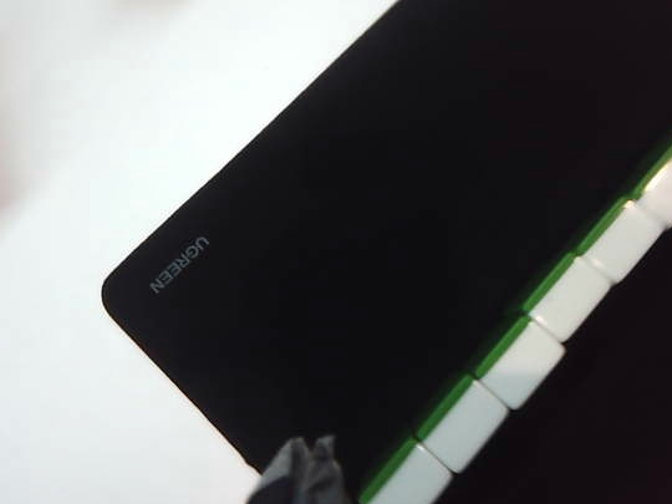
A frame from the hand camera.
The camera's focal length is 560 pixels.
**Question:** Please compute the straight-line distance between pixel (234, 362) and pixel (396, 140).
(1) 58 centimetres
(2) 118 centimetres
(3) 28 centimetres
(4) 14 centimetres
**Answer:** (4)

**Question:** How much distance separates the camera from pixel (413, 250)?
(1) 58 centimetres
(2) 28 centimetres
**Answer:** (2)

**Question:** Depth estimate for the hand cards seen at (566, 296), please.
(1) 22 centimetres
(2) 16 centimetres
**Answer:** (1)

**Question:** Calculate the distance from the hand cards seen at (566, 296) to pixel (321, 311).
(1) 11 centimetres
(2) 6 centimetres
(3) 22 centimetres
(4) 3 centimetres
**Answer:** (1)

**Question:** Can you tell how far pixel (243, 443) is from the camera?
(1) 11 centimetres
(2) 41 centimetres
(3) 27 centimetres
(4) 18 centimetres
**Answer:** (3)

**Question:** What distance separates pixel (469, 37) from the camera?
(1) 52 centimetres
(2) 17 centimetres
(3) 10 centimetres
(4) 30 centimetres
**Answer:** (4)

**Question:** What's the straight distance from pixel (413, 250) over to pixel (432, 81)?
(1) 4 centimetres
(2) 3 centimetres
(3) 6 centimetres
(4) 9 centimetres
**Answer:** (4)

